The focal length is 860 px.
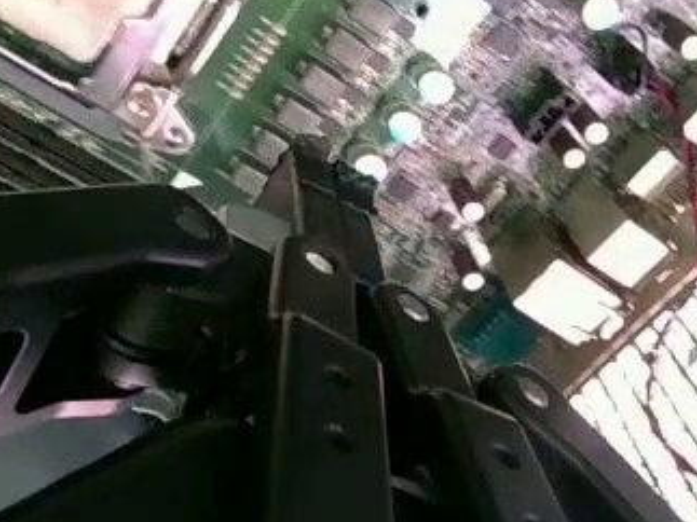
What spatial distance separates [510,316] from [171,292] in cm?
15.9

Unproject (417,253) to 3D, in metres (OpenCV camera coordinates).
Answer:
(0.019, -0.002, 0.244)

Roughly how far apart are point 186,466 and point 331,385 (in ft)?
0.061

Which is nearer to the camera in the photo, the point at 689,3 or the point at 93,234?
the point at 93,234

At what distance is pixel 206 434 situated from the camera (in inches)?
3.30

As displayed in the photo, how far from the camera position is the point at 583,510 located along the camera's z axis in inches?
4.21

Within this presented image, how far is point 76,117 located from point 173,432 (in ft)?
0.484

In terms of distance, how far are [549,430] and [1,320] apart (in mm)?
69

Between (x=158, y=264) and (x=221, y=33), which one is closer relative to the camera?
(x=158, y=264)

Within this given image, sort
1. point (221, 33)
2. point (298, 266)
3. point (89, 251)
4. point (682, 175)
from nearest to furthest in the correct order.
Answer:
point (89, 251) → point (298, 266) → point (221, 33) → point (682, 175)

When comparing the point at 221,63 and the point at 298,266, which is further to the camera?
the point at 221,63

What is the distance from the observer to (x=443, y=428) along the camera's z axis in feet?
0.319

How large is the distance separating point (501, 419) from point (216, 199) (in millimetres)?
140

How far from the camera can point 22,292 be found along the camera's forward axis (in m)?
0.085

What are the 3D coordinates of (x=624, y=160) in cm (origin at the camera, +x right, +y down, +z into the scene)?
(7.0, -2.6, 22.8)

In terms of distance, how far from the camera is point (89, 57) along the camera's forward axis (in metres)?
0.196

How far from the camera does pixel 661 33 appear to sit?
217mm

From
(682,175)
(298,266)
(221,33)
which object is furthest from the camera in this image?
(682,175)

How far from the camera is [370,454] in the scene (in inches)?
3.28

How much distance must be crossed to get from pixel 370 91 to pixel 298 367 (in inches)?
5.43

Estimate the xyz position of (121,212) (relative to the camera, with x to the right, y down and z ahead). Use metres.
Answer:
(-0.028, -0.006, 0.104)

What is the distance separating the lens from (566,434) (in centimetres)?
11.4

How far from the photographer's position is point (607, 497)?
10.6 centimetres
